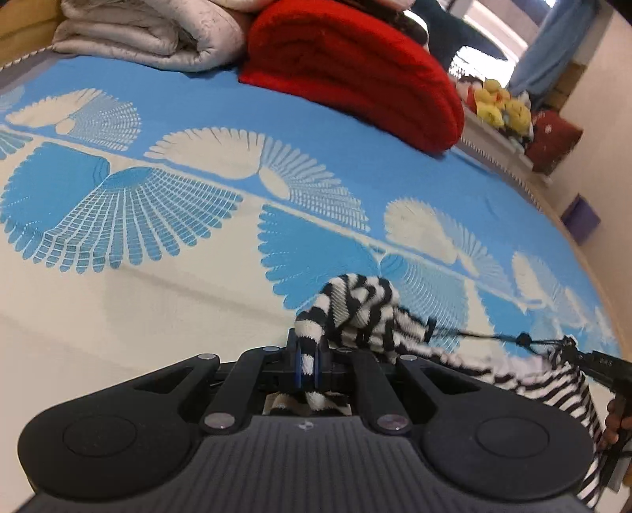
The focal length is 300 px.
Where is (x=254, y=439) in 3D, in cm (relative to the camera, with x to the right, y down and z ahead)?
(-1.1, 3.7, 5.3)

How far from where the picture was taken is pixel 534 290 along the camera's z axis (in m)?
0.451

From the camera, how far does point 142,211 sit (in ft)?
0.740

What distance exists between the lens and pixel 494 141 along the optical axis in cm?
109.2

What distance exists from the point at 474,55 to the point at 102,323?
2.351 metres

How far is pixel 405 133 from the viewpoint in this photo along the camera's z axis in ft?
2.107

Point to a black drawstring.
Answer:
(486, 336)

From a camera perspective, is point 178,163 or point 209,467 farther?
point 178,163

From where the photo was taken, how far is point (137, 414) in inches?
2.14

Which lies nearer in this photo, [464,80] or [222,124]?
[222,124]

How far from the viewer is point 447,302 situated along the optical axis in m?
0.316

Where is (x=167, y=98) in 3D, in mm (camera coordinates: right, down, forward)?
(-224, -263, 376)

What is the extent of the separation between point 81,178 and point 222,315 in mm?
202

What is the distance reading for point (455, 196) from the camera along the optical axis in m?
0.562

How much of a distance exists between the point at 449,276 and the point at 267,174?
262mm

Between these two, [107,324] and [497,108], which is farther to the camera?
[497,108]

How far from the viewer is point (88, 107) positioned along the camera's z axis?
29.1 centimetres

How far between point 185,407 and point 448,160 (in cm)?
86.0

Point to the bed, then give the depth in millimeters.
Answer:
(166,308), 183 millimeters
